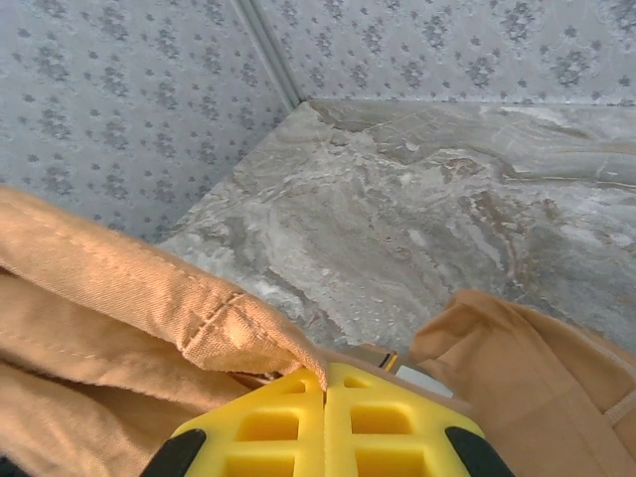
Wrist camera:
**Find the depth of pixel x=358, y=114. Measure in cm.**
around 69.1 centimetres

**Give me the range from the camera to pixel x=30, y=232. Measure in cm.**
around 8.9 centimetres

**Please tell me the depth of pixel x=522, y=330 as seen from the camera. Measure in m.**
around 0.317 metres

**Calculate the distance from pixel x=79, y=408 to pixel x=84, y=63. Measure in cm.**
around 65.6 centimetres

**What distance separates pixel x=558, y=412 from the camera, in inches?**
around 10.7 inches

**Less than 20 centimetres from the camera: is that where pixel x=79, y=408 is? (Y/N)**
Y

